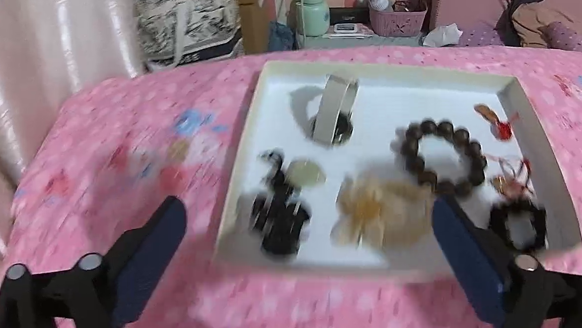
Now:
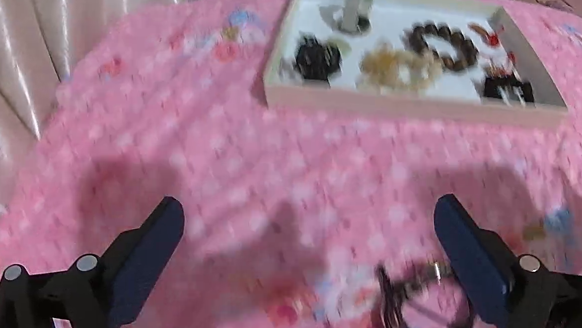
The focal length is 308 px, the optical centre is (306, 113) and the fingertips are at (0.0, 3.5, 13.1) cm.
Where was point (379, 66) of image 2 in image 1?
[360, 214]
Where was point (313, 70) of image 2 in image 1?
[276, 230]
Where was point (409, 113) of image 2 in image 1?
[393, 277]
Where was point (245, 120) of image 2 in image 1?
[196, 290]
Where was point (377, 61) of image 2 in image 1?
[358, 206]
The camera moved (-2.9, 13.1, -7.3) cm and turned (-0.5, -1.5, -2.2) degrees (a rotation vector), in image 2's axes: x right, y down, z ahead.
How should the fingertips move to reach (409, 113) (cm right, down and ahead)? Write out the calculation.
Same point in image 1: (393, 277)
Lens distortion: too large to triangulate
Estimated depth ≈ 27.7 cm
Right of the camera ≈ 9.6 cm
Down from the camera ≈ 0.0 cm
Offset = (right, down, depth) - fingertips = (9.6, 0.0, 27.7) - (0.0, 3.5, 13.1) = (9.6, -3.5, 14.6) cm
If I closed now, would that point be between the fingertips? no
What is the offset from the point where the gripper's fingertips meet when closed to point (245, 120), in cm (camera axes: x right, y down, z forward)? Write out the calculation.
Same point in image 1: (196, 290)
Lens distortion: too large to triangulate
Estimated depth ≈ 28.8 cm
Right of the camera ≈ -5.9 cm
Down from the camera ≈ 0.7 cm
Offset = (right, down, depth) - fingertips = (-5.9, 0.7, 28.8) - (0.0, 3.5, 13.1) = (-5.9, -2.8, 15.7) cm
If I closed now, would that point be between the fingertips? no
